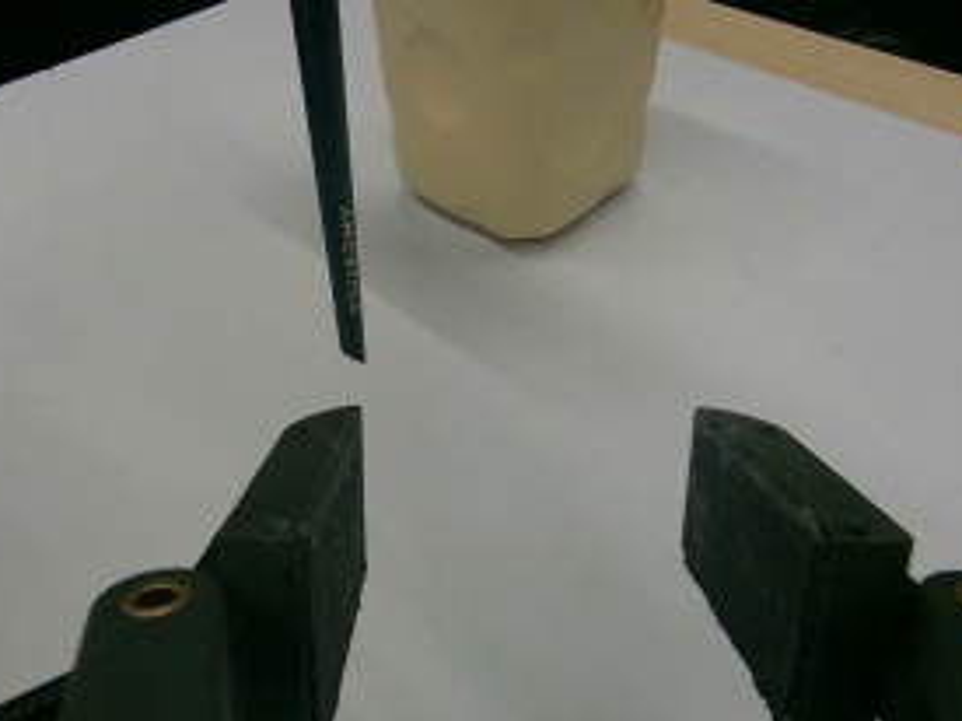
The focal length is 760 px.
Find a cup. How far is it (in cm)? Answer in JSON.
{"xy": [519, 106], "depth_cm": 24.1}
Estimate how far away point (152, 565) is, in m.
0.213
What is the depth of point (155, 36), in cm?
44.9
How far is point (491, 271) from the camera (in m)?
0.287
